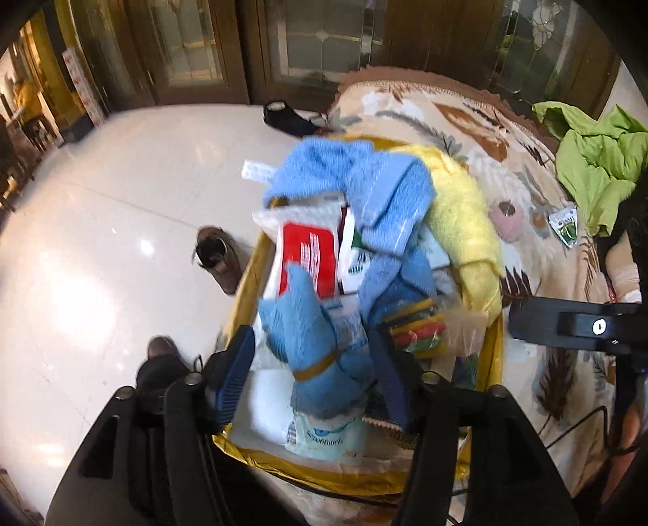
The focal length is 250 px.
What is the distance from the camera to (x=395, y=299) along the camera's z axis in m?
0.15

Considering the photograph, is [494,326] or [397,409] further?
[494,326]

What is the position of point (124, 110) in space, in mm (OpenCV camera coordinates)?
(-1557, -1295, 1333)

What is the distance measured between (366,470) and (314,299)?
0.429ft

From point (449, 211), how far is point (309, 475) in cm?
19.7

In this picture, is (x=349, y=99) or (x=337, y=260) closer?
(x=337, y=260)

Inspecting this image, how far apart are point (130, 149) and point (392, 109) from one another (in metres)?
1.42

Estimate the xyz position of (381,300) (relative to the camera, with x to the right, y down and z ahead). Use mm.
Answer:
(43, 22, 149)

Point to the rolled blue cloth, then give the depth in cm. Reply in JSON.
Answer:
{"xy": [311, 348], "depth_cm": 11.2}

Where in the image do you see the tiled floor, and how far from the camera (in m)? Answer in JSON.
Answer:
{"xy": [121, 202], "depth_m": 0.828}

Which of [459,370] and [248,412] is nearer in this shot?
[459,370]

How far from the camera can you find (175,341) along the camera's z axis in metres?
0.58

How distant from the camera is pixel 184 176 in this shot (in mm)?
869

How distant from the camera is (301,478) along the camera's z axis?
0.370 feet

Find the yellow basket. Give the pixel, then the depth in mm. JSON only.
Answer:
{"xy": [492, 344], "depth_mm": 142}

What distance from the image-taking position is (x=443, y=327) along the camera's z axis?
0.13 m

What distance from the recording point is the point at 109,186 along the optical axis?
89.2 cm

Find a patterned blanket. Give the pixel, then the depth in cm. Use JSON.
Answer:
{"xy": [465, 121], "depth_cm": 32.2}

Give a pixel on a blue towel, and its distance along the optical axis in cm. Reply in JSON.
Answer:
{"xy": [364, 182], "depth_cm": 13.9}

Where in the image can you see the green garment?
(595, 154)

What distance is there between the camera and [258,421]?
153 millimetres

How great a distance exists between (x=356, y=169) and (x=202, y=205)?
0.77 metres

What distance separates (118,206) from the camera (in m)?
0.82
